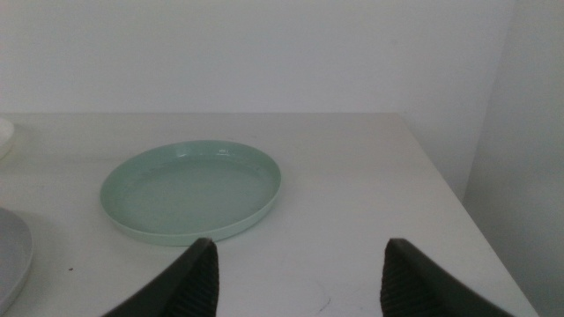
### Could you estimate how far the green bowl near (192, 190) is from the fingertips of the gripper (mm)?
Around 345 mm, I'd say.

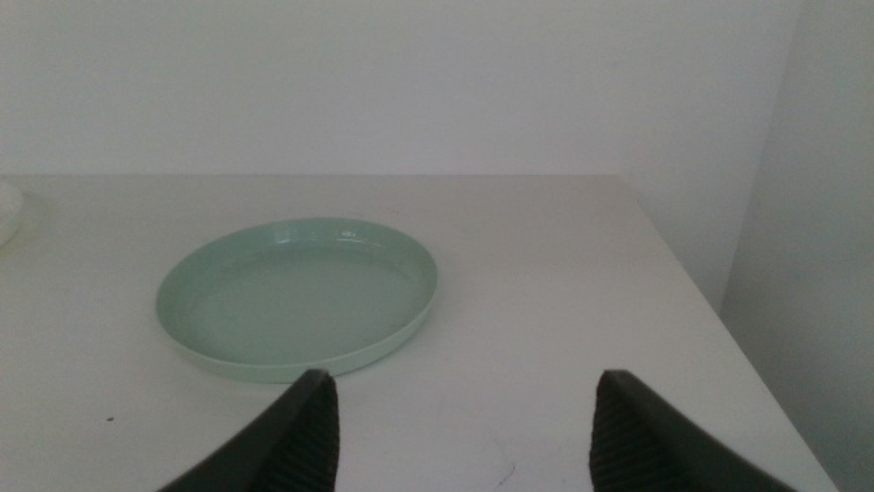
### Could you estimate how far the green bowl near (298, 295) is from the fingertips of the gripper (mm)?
Around 344 mm, I'd say.

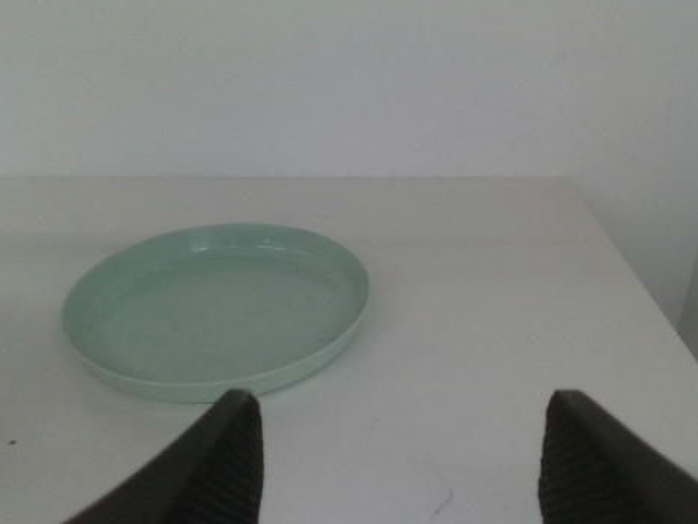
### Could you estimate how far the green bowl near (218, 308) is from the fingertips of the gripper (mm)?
Around 346 mm, I'd say.

